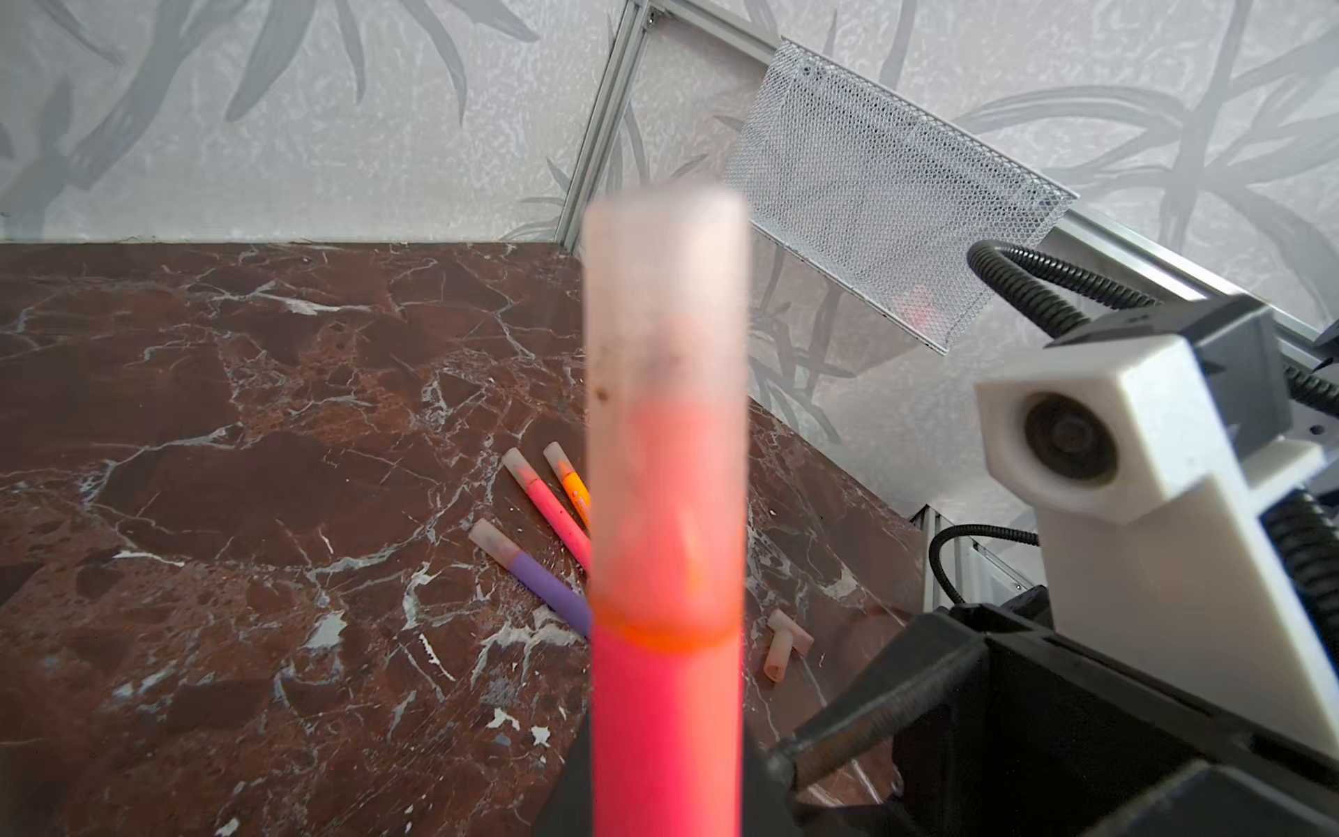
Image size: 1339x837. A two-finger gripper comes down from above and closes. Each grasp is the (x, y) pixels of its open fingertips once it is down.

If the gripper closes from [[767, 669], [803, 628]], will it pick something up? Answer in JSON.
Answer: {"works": true}

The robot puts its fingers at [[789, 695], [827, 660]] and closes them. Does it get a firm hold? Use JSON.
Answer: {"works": false, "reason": "misses"}

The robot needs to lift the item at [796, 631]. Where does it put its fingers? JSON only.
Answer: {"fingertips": [[761, 593], [811, 676]]}

